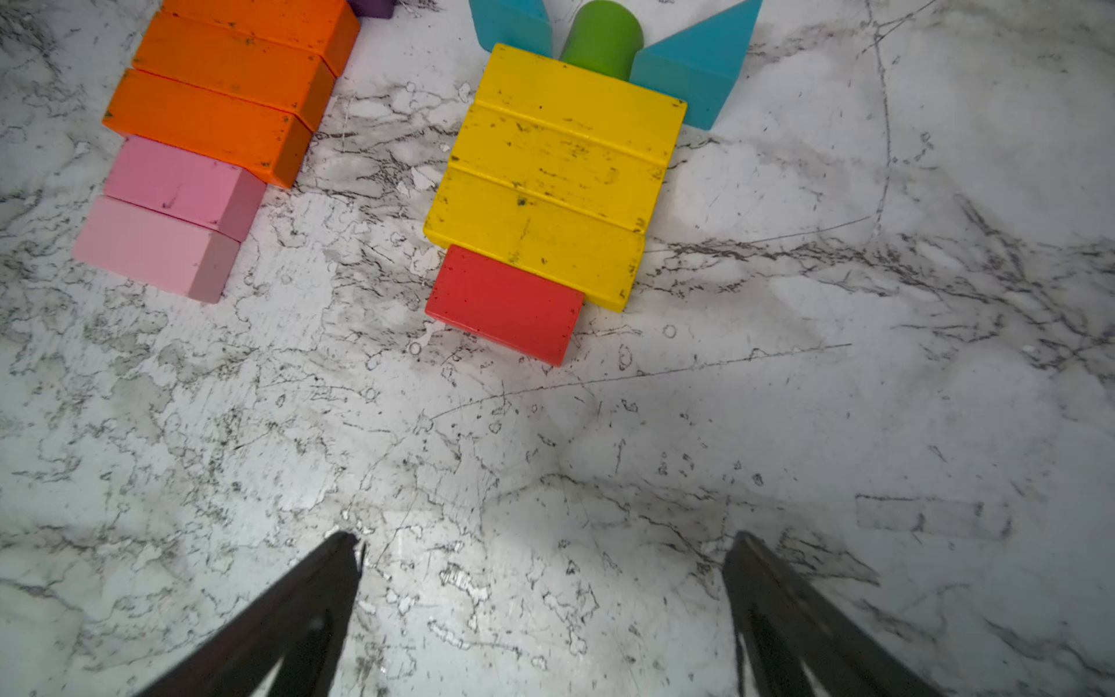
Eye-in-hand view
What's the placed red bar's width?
Around 0.030 m
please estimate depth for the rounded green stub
Around 0.175 m
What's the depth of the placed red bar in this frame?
Around 0.161 m
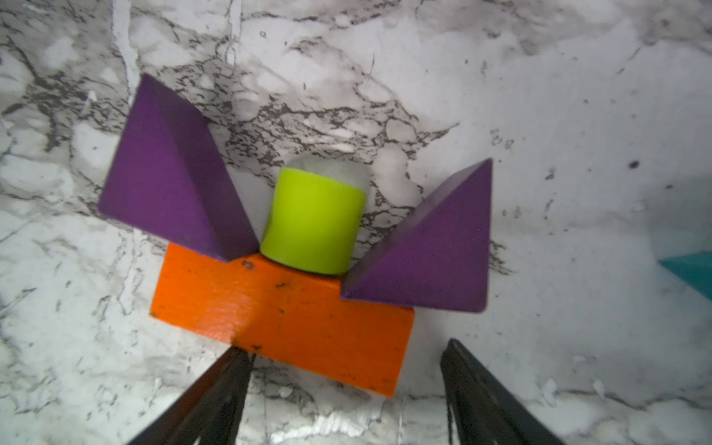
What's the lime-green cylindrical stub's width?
Around 0.031 m
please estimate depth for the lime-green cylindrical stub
Around 0.084 m
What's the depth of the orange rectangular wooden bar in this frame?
Around 0.085 m
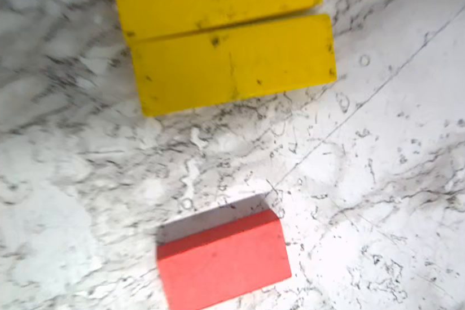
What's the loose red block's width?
Around 0.032 m
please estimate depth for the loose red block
Around 0.175 m
